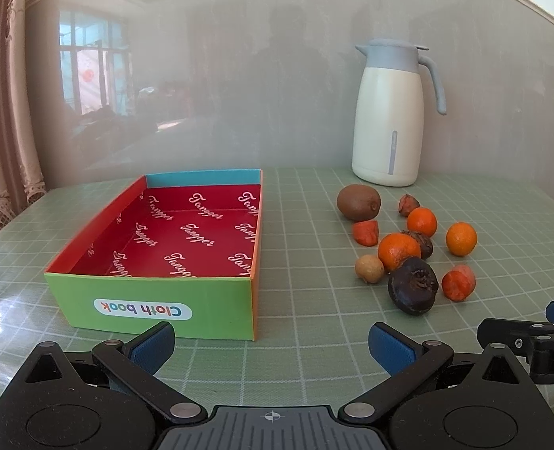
Which one is less deep in the scene, the spot at (267,229) or the jug at (387,118)? -> Going with the spot at (267,229).
How far is the table at (312,201) beyond the spot at (159,356) as seen from the camera? -> 0.323 metres.
Measure the straight-line distance from the box at (153,292) to the table at (312,201). -> roughly 0.298 metres
What's the distance to the box at (153,292) from the camera position? -> 0.172 metres, roughly.
